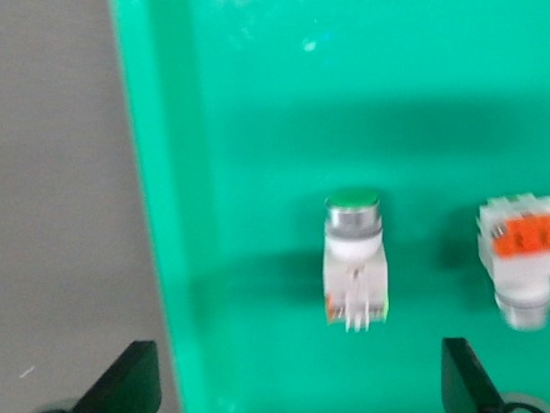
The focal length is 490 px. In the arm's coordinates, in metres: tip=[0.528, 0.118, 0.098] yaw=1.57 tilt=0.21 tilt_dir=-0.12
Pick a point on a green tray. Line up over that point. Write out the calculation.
Green tray: at (449, 45)
Spot straight below the gripper: (317, 248)
Error right in the image ≈ 0.065 m
Error up in the image ≈ 0.104 m
Image right, in the arm's axes = (cos(yaw), sin(yaw)) = (cos(1.57), sin(1.57)) = (0.001, 1.000)
Image up, in the arm's axes = (-sin(yaw), cos(yaw)) = (-1.000, 0.001)
Move = error right · image right + error up · image up = 0.065 · (0.001, 1.000) + 0.104 · (-1.000, 0.001) = (-0.104, 0.065) m
Target = tip + move = (0.528, 0.118) + (-0.104, 0.065) = (0.424, 0.183) m
Length of the move = √((-0.104)² + 0.065²) = 0.123 m
Lined up before moving (within 0.02 m)? 0.123 ≥ 0.02, so no
